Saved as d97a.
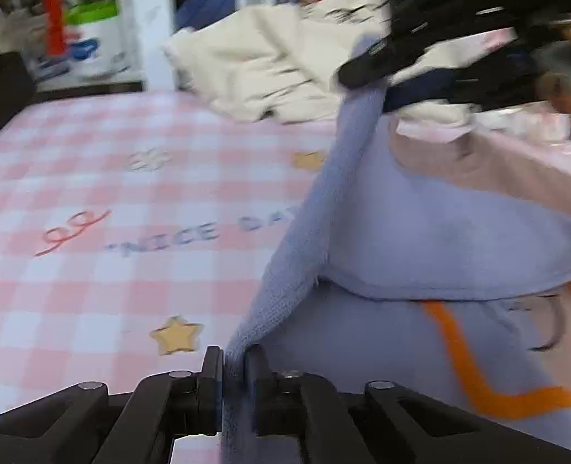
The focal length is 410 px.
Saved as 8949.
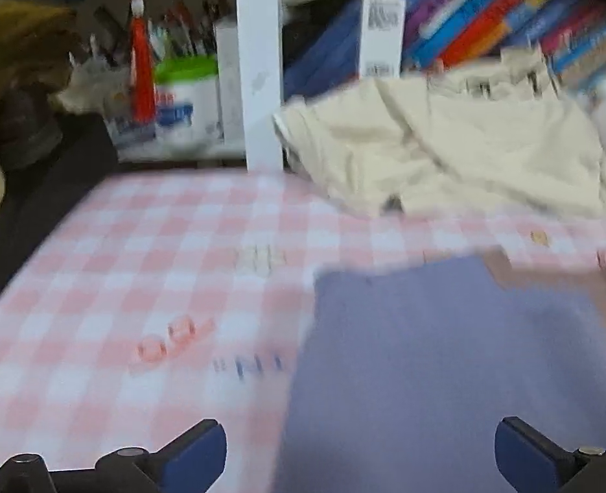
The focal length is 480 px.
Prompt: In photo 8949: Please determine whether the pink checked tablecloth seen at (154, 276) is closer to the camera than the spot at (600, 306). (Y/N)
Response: N

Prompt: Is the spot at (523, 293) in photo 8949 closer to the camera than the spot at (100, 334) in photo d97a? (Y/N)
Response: N

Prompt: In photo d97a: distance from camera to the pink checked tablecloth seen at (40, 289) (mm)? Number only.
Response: 225

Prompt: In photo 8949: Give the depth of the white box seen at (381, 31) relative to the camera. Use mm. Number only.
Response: 431

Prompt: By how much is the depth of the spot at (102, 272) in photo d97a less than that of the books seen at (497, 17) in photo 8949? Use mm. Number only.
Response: 222

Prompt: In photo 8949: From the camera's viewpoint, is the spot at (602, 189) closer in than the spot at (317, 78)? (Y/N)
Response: Y

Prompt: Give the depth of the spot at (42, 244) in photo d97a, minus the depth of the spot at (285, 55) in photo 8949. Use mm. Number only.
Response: -285

